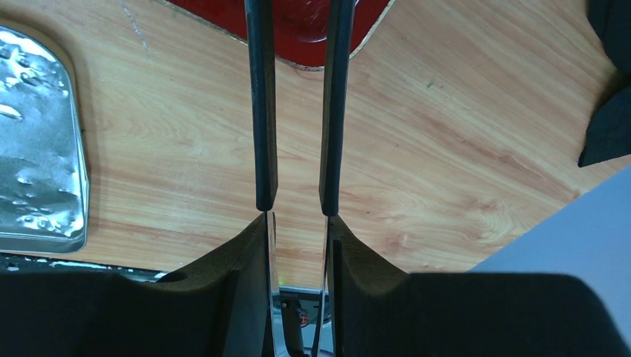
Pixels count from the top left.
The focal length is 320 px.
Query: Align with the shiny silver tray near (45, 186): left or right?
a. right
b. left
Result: b
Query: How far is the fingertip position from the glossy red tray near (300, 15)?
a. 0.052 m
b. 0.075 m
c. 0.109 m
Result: c
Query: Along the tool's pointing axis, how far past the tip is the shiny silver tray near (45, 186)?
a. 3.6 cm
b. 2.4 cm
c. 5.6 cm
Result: c
